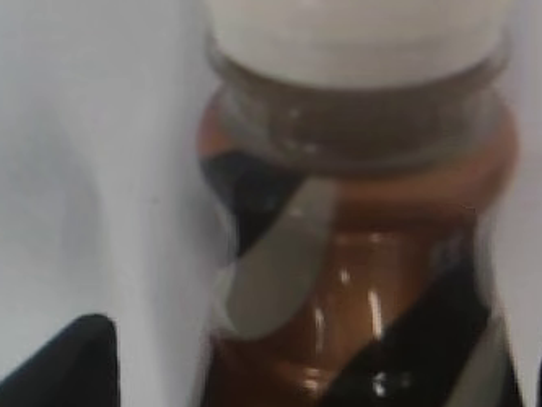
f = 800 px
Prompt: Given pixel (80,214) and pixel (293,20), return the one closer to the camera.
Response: Pixel (293,20).

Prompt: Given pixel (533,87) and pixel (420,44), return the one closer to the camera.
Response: Pixel (420,44).

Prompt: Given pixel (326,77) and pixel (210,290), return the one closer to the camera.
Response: Pixel (326,77).

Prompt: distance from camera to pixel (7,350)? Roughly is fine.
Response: 14cm.

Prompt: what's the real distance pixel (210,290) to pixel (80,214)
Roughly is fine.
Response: 3cm.

